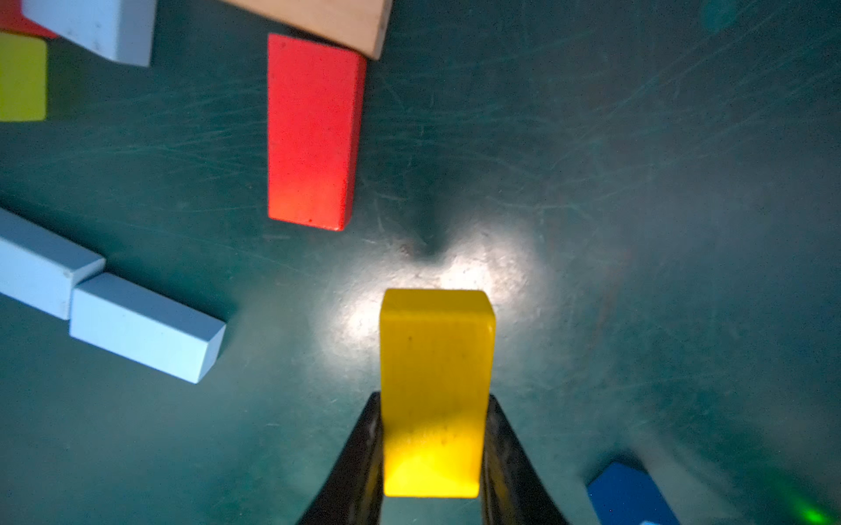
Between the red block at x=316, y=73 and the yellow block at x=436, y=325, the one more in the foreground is the yellow block.
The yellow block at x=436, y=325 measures 0.028 metres across.
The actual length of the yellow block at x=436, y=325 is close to 0.057 metres.
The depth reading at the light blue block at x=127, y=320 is 0.135 metres.
